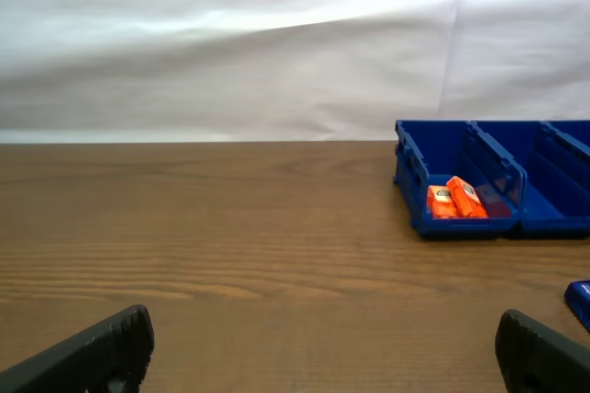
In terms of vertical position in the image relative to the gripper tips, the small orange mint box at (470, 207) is further up.
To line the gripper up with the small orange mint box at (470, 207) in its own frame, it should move 0.15 m to the right and 0.11 m down.
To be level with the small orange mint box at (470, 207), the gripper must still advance 0.28 m.
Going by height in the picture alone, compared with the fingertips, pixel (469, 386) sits lower.
